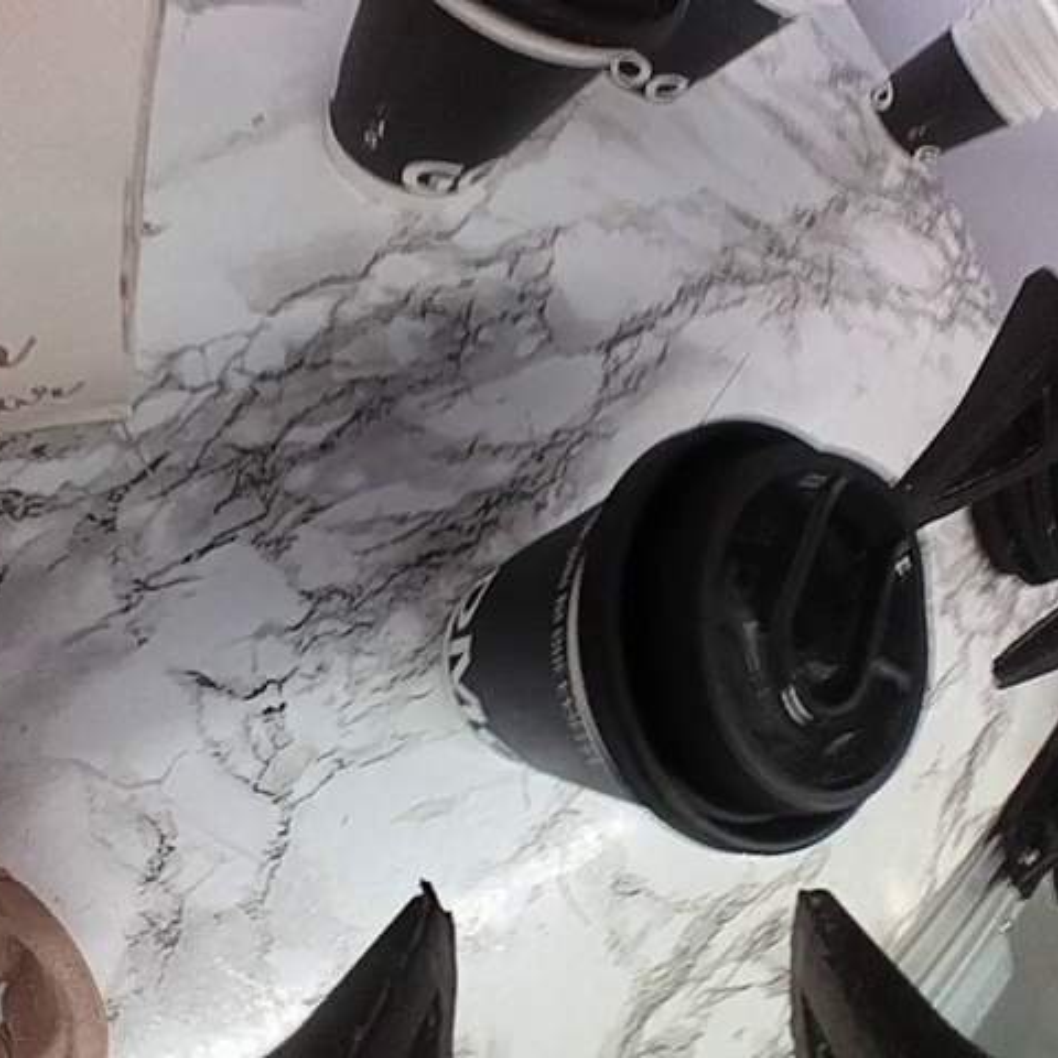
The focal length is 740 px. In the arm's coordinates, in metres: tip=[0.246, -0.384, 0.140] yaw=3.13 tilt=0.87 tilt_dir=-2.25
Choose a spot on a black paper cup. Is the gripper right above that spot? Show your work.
Black paper cup: at (706, 651)
Spot straight below the gripper: (360, 814)
Gap right in the picture ~ 0.022 m
Gap up in the picture ~ 0.040 m
Picture right, in the arm's axes = (cos(yaw), sin(yaw)) = (cos(3.13), sin(3.13)) = (-1.000, 0.012)
Picture up, in the arm's axes = (-sin(yaw), cos(yaw)) = (-0.012, -1.000)
Move = gap right * picture right + gap up * picture up = 0.022 * (-1.000, 0.012) + 0.040 * (-0.012, -1.000) = (-0.022, -0.040) m
Goal = tip + move = (0.246, -0.384) + (-0.022, -0.040) = (0.224, -0.424) m
Length of the move = sqrt((-0.022)**2 + (-0.040)**2) = 0.046 m
Lined up (within 0.02 m)? 0.046 >= 0.02, so no
